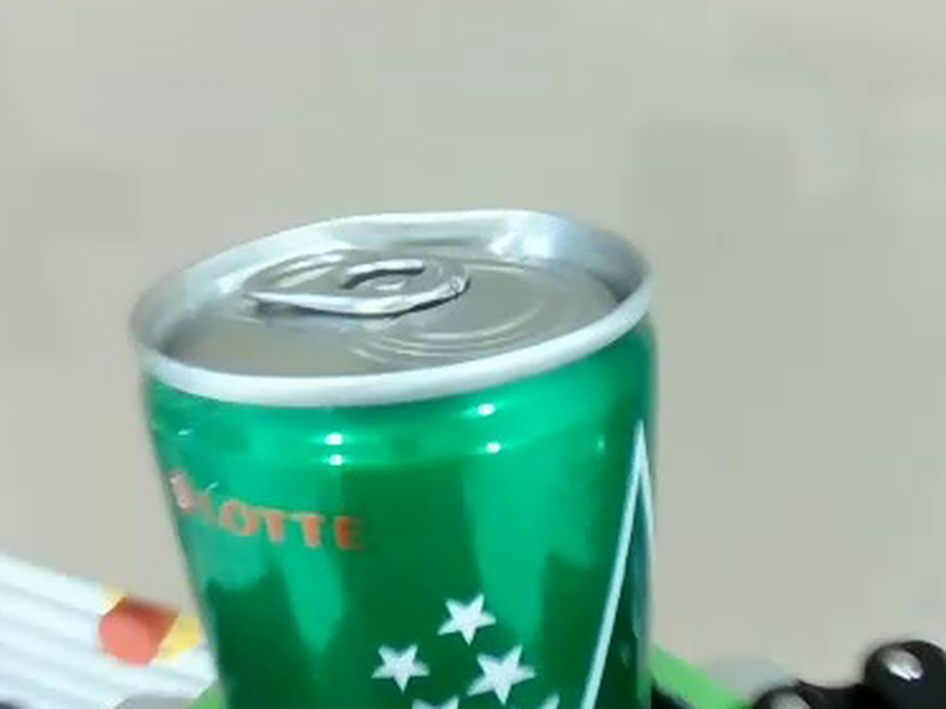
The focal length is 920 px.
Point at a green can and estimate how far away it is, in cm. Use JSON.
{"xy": [403, 402], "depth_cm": 8.0}
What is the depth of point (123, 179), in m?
0.357
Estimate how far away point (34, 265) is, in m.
0.375
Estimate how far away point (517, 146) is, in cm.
33.4
